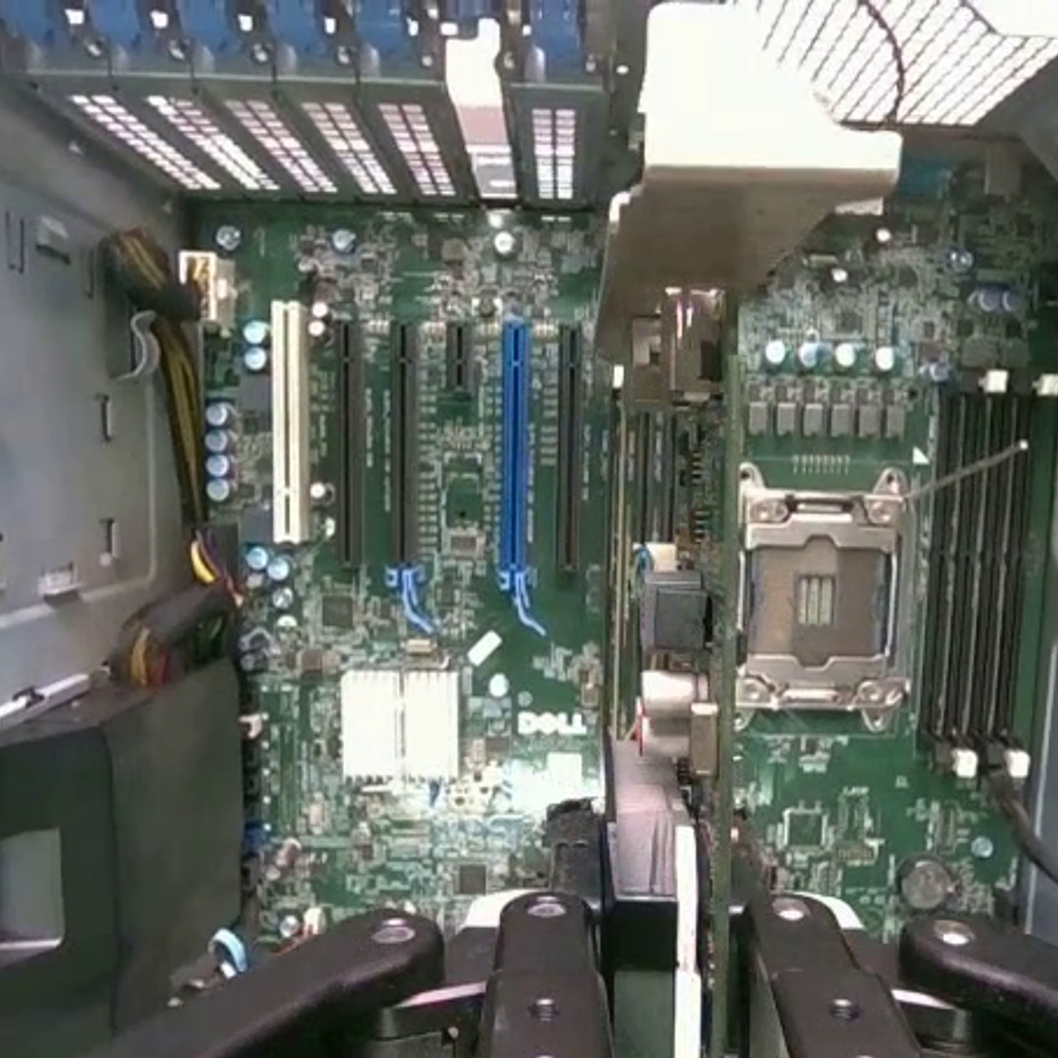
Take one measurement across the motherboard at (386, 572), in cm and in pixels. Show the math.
Physical size ≈ 13.5 cm
Edges: (243, 574), (602, 570)
Size in pixels = √((602 - 243)² + (574 - 570)²) = 359 px
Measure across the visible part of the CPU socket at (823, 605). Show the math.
Physical size ≈ 8.3 cm
Edges: (820, 709), (827, 494)
Size in pixels = √((827 - 820)² + (709 - 494)²) = 215 px
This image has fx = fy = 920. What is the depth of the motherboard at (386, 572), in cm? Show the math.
Distance = focal length · physical size / size in pixels = 920 · 13.5 / 359 = 34.6 cm
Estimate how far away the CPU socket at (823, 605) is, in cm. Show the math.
Distance = focal length · physical size / size in pixels = 920 · 8.3 / 215 = 35.5 cm
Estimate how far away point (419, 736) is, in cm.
34.9
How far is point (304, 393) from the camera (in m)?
0.34
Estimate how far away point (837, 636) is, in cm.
35.5
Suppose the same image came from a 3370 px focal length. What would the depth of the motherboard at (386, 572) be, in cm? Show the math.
Distance = focal length · physical size / size in pixels = 3370 · 13.5 / 359 = 126.7 cm
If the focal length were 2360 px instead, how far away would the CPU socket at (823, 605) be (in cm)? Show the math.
Distance = focal length · physical size / size in pixels = 2360 · 8.3 / 215 = 91.1 cm
